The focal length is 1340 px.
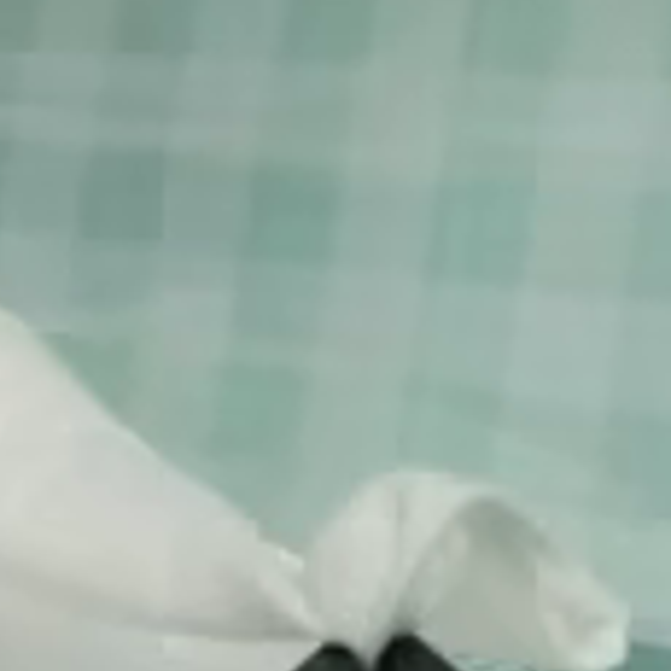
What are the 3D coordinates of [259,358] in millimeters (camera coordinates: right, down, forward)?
(-31, 10, 543)

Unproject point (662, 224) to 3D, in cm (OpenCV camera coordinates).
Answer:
(12.0, -4.1, 49.2)

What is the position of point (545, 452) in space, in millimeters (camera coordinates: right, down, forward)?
(78, 44, 496)

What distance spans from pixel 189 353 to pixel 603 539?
186 millimetres

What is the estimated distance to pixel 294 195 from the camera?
54.6 centimetres

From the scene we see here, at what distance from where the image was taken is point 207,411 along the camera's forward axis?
21.59 inches

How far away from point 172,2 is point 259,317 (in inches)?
5.69

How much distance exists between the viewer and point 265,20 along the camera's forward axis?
0.563 meters

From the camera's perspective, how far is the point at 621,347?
0.491m

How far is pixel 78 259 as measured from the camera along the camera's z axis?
0.579 m

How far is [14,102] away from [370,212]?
181 mm

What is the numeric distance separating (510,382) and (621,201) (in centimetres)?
7.9

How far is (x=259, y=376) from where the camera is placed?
1.777ft

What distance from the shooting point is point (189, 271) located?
559 millimetres

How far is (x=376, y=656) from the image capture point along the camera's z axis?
18.1 cm

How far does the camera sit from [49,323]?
58.1 cm

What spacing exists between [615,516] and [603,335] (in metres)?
0.067

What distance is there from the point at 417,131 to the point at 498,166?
37 mm
